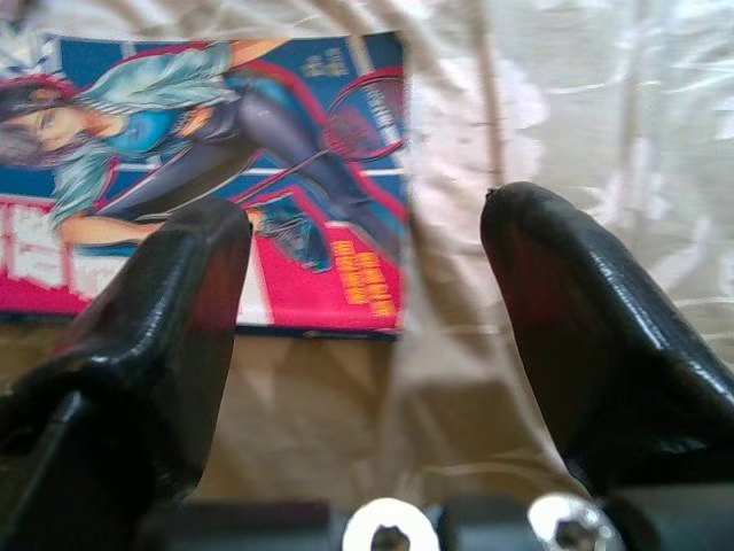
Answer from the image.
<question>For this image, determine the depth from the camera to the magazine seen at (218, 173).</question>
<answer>Approx. 20.5 centimetres.</answer>
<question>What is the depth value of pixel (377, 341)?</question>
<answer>Approx. 18.6 centimetres.</answer>
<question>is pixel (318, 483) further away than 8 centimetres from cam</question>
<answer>Yes.</answer>
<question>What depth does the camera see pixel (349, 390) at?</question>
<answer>Approx. 18.3 centimetres.</answer>
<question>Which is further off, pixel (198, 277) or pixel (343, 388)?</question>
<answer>Pixel (343, 388).</answer>
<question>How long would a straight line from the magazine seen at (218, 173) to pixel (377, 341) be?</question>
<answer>Approx. 10.3 centimetres.</answer>
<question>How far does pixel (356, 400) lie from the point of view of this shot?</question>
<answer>Approx. 18.3 centimetres.</answer>
